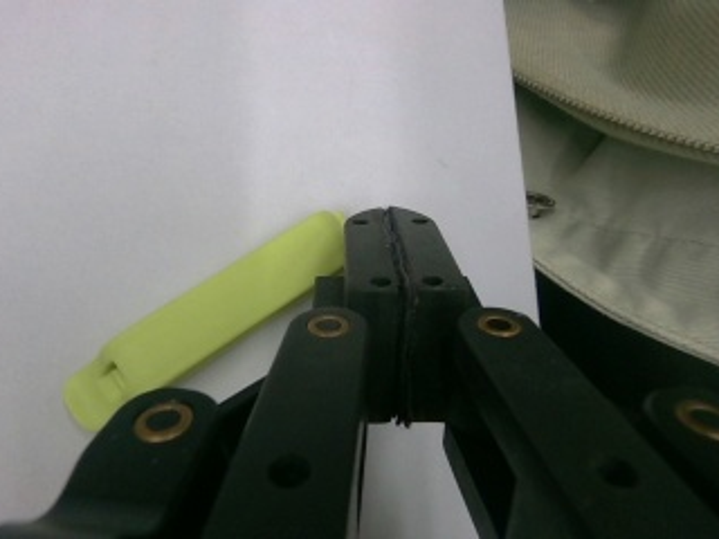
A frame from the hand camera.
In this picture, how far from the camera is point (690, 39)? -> 17.1 cm.
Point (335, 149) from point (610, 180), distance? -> Roughly 12.4 cm.
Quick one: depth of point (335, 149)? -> Around 11.7 cm.
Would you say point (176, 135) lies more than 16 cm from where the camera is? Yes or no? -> No
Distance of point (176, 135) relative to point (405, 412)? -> It comes to 8.0 cm.
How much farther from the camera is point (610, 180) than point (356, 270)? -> 10.5 cm.
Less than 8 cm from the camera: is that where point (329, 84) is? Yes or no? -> No
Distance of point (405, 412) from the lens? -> 8.3 cm.
